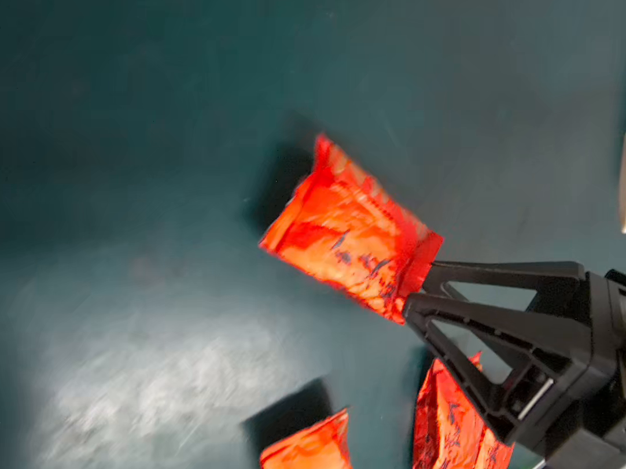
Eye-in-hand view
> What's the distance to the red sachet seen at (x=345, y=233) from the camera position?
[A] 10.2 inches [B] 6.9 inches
B
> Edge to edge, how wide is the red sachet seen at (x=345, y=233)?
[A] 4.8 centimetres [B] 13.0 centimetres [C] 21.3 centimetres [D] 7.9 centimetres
A
